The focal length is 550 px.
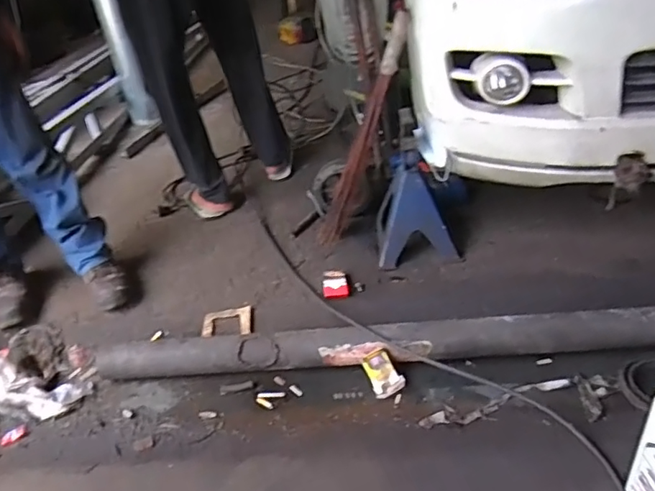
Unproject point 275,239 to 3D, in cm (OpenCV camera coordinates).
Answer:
(-16.6, -1.7, 173.1)

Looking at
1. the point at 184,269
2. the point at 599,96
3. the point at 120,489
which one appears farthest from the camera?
the point at 184,269

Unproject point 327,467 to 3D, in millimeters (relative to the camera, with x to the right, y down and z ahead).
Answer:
(-1, 417, 1036)

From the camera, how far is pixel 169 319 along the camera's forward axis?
4.827ft

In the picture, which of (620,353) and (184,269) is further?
(184,269)

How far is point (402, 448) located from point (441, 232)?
62.8 cm

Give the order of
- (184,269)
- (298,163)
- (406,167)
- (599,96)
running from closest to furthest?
1. (599,96)
2. (406,167)
3. (184,269)
4. (298,163)

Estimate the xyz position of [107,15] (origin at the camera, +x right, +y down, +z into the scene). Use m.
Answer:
(-0.967, -1.008, 2.409)

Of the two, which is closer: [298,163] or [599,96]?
[599,96]

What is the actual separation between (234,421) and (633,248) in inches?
45.83

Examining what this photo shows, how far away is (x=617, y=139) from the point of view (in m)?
1.218

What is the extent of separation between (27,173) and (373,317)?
0.969 meters

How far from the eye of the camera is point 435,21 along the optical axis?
1.263m

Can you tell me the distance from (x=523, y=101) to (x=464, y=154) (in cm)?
18.9

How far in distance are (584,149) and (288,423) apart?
0.858m

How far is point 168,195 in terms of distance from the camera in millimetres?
2087

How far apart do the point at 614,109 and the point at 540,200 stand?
1.374 ft

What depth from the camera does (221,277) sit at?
5.247 ft

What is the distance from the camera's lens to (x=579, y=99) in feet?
3.897

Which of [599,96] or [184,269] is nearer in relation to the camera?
[599,96]

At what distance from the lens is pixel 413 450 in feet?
3.536

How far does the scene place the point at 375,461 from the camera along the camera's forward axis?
103.6 centimetres

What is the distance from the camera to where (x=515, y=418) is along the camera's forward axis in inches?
45.38
